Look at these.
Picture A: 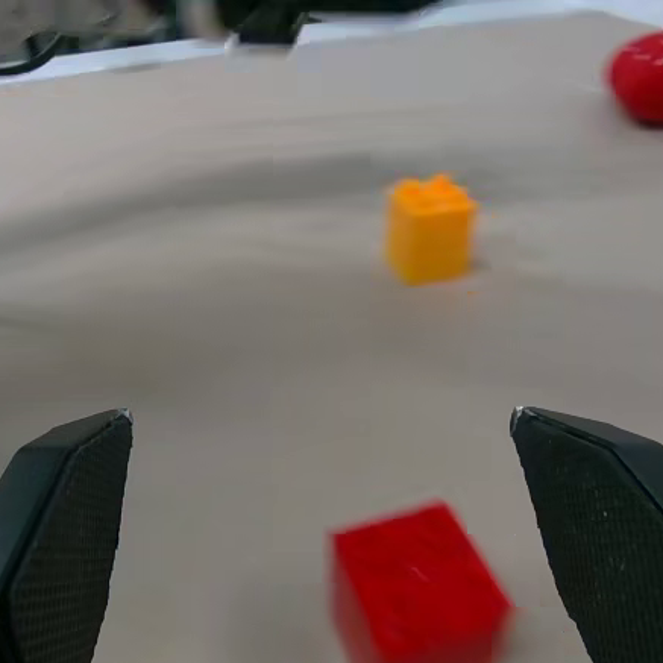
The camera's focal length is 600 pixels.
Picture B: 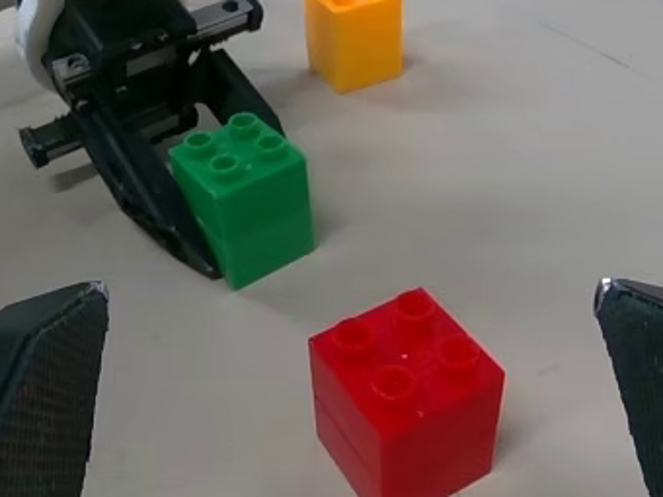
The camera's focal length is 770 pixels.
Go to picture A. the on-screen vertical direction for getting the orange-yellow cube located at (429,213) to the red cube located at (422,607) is down
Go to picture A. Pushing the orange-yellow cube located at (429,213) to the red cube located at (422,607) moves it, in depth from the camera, closer
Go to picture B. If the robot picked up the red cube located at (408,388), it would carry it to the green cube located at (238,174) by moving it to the left in the frame.
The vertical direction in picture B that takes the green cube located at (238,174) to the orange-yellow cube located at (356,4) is up.
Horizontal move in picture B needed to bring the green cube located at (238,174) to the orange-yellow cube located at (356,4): right.
